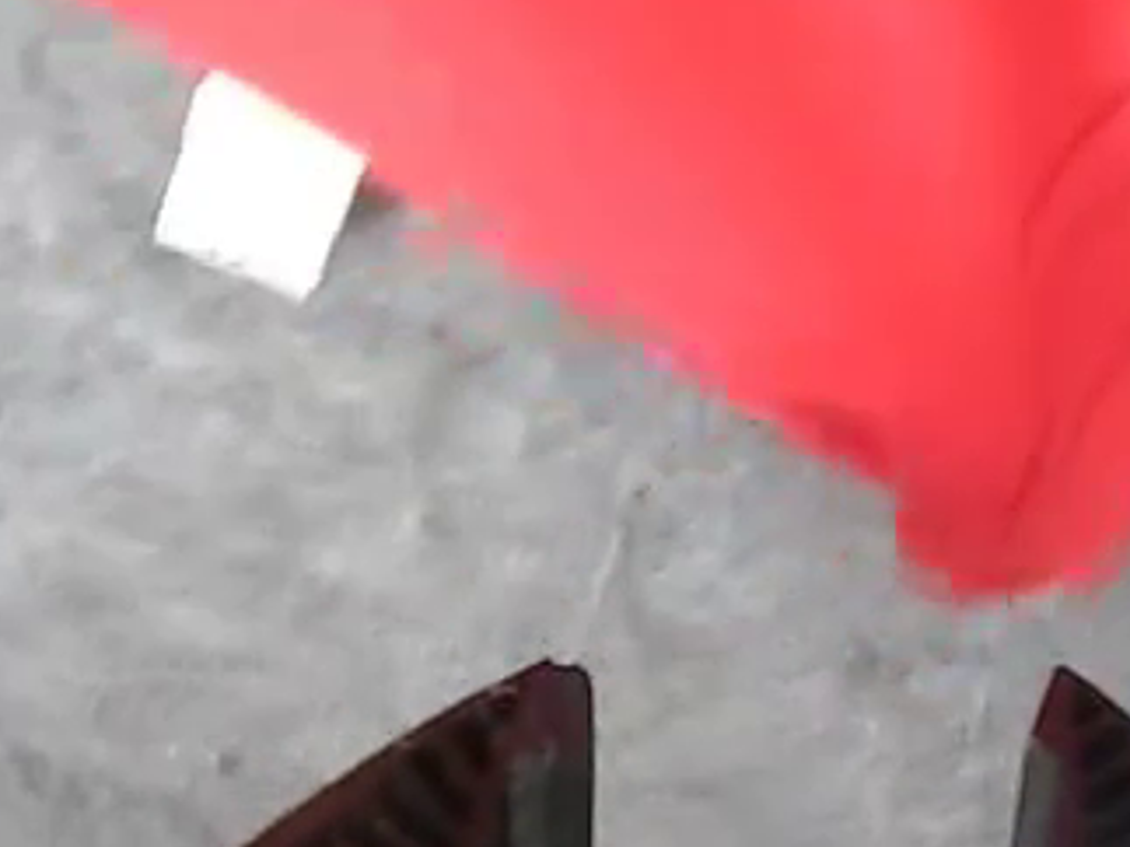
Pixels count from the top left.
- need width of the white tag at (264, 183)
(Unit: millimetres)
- 16 mm
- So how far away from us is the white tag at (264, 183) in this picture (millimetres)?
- 147 mm
